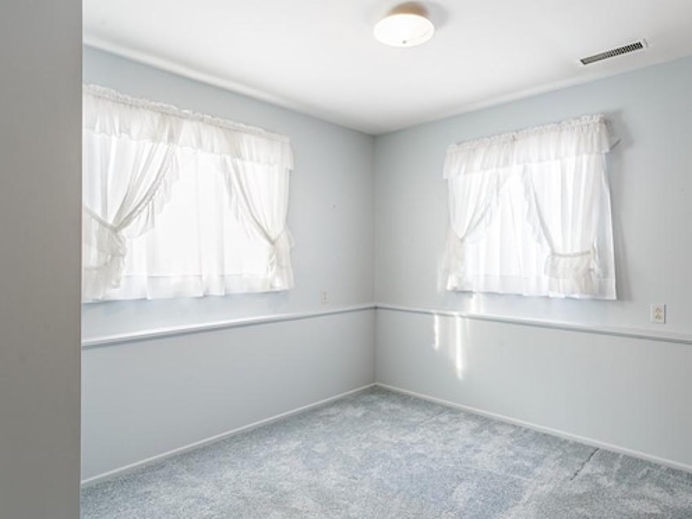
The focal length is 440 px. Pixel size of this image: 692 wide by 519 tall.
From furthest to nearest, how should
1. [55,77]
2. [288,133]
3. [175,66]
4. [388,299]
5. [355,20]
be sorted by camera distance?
[388,299] > [288,133] > [175,66] > [355,20] > [55,77]

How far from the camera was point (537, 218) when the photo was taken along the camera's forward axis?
3.19 metres

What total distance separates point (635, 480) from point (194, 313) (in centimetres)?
298

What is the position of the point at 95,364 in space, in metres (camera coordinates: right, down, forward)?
(-1.45, 0.61, 2.68)

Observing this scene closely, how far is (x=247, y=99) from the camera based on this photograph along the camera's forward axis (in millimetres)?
3441

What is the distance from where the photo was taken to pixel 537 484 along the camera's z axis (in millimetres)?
2482

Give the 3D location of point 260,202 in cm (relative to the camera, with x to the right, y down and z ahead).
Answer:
(-66, -44, 348)

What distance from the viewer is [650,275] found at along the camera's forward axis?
8.92 ft

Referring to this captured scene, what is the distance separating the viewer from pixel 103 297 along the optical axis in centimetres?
269

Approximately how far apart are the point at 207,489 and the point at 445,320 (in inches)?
88.2

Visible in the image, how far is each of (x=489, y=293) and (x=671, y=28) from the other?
212 cm

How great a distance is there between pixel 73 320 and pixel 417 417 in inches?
113

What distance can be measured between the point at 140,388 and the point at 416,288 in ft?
7.85

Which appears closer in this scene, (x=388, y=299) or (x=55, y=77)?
(x=55, y=77)

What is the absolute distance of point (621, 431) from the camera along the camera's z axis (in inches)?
111

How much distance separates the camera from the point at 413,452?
2.95 meters

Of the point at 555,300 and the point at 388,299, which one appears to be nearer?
the point at 555,300

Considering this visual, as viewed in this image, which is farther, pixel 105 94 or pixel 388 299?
pixel 388 299

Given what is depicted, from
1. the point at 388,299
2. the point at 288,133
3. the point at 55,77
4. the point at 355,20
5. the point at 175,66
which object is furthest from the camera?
the point at 388,299

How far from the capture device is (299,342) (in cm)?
377

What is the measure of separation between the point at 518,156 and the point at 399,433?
229cm

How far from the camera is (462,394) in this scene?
12.2ft

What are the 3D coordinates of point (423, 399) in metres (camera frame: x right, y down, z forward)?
(0.71, 1.28, 3.98)
